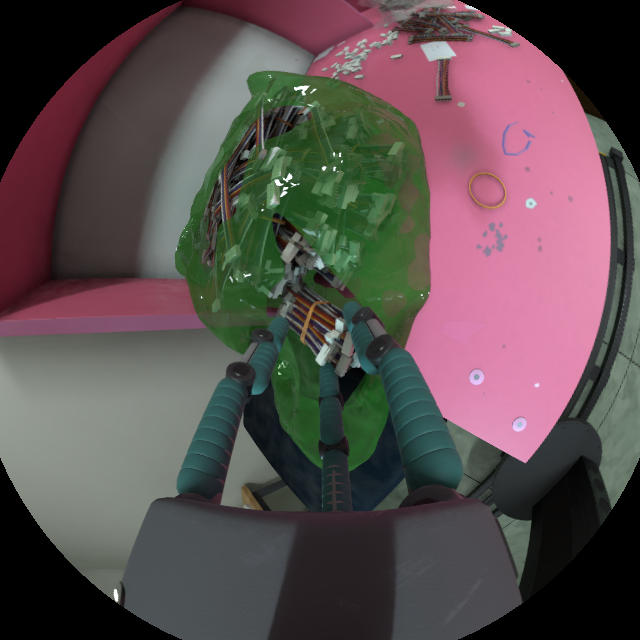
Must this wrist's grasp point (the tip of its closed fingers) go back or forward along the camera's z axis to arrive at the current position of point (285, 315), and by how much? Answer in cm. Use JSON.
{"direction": "forward", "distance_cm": 5.1}

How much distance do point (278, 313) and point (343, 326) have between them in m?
0.094

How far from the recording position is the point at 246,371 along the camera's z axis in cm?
9.5

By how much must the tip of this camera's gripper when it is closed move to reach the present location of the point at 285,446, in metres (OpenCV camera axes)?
(-0.059, 0.197, 0.145)

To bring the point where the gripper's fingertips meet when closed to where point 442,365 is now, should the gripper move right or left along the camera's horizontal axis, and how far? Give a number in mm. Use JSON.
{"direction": "right", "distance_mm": 94}

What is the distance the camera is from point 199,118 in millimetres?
198

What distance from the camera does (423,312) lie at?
0.496ft

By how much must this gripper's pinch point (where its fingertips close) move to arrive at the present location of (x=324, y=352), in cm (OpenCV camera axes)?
(0.4, 0.9, 1.0)

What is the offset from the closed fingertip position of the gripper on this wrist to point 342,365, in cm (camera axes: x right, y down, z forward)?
(1.9, 1.9, 0.4)

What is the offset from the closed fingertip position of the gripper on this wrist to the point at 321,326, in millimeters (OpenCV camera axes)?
(1, -13, 15)

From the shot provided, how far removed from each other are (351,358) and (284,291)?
10.4 centimetres

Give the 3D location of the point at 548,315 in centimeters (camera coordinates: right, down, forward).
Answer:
(15.0, -0.3, 7.9)

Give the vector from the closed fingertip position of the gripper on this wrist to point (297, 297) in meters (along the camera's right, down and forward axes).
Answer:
(-0.022, -0.041, 0.039)

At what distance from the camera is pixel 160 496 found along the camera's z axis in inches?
15.10

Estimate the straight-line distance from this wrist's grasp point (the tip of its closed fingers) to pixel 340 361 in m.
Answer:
0.024

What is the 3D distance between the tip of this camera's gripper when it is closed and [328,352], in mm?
13

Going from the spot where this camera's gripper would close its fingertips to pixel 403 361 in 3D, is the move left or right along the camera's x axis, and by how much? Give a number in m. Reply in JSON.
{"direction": "right", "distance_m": 0.031}

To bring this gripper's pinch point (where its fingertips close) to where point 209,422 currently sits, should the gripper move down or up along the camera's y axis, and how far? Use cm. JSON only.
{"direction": "down", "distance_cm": 1.9}

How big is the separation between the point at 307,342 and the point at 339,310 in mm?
42

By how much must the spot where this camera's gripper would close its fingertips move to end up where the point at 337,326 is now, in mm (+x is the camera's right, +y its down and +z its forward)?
(14, -14, -1)
